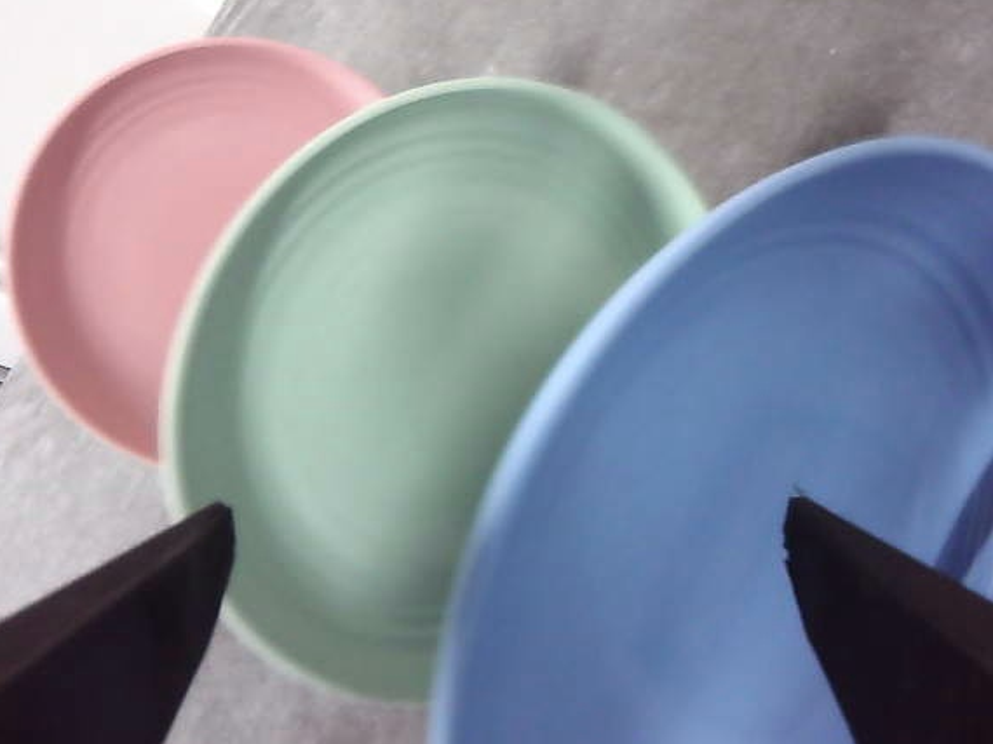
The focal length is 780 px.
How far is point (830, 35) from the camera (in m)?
0.35
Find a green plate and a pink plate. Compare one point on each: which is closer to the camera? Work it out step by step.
Green plate: pixel (373, 373), depth ≈ 24.6 cm
Pink plate: pixel (145, 220), depth ≈ 35.9 cm
Compare the depths: 24.6 < 35.9
Closer to the camera: green plate
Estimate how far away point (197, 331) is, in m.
0.21
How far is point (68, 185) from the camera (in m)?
0.34
